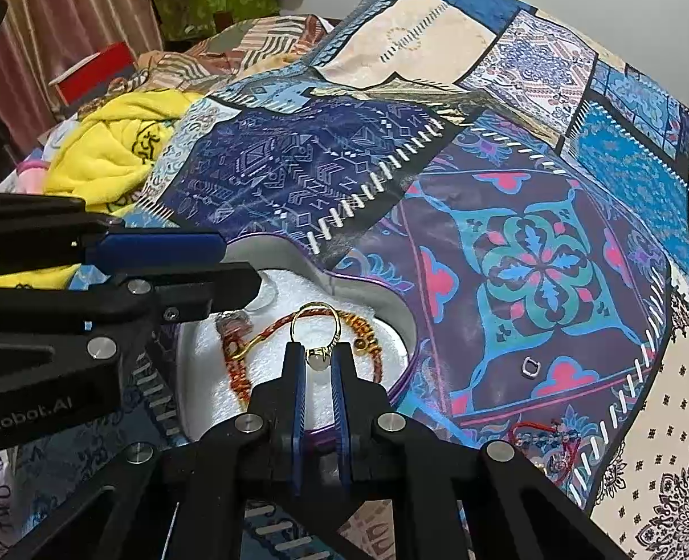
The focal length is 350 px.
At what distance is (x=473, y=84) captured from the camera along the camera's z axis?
409mm

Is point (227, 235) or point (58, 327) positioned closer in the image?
point (58, 327)

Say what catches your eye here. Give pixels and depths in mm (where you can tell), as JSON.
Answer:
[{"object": "orange beaded bracelet", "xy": [240, 350]}, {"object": "red string bracelet", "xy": [548, 441]}, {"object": "purple-rimmed heart-shaped box", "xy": [405, 341], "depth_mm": 137}, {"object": "patchwork bedspread", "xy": [522, 256], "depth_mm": 181}, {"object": "gold ring", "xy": [317, 333]}, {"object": "small silver ring", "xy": [529, 367]}]

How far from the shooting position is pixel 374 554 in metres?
0.11

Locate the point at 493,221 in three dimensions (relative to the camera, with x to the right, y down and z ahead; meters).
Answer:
(0.088, -0.033, 0.193)

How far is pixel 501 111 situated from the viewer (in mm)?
276

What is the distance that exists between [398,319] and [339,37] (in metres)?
0.46

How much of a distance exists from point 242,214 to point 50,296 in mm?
145

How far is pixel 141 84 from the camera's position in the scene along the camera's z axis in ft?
2.16

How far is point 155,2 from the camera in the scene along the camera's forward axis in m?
1.05

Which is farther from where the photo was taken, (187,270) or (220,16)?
(220,16)

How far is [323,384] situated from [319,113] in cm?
21.8

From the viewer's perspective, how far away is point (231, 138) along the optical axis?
0.28m

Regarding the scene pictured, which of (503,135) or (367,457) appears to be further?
(503,135)

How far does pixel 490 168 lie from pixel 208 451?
8.75 inches

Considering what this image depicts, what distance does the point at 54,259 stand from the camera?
0.327 feet

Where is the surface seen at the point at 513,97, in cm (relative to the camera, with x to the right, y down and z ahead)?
(22.7, -23.4, 37.8)

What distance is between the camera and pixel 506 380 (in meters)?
0.16
